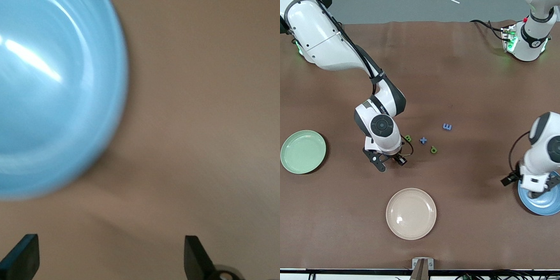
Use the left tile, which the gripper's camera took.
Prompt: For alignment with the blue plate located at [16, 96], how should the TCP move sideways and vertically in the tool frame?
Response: left by 8.1 centimeters; up by 10.8 centimeters

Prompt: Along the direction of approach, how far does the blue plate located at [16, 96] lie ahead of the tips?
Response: 4.9 centimeters

